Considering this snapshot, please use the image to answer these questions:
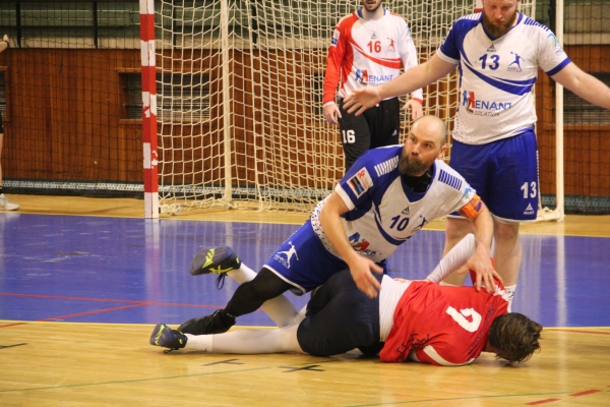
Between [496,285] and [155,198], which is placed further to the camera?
[155,198]

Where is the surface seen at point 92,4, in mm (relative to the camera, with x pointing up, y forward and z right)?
(2795, 27109, -2995)

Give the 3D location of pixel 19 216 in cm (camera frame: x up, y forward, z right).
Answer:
(-14, 2105, -311)

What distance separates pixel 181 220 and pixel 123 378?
40.0 feet

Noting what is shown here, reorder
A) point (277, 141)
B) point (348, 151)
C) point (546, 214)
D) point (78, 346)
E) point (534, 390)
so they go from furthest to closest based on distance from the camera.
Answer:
point (277, 141), point (546, 214), point (348, 151), point (78, 346), point (534, 390)

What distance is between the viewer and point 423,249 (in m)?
16.2

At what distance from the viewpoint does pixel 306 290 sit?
31.3 ft

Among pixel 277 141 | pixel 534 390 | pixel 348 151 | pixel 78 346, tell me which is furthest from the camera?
pixel 277 141

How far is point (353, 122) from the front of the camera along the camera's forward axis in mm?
15469

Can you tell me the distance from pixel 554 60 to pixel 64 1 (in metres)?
18.2

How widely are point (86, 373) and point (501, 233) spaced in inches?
116

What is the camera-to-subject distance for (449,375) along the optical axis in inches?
323

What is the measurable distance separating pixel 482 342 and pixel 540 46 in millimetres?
1925

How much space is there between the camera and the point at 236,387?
7809 millimetres

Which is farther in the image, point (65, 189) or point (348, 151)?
point (65, 189)

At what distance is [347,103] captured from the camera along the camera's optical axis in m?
9.83

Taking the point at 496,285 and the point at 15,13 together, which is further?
the point at 15,13

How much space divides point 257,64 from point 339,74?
9057 millimetres

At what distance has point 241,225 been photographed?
19281mm

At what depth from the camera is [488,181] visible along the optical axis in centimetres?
1027

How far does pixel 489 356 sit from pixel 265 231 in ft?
30.3

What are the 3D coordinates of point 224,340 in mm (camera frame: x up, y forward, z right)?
(-647, 9125, -383)

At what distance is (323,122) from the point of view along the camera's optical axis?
23.5 m
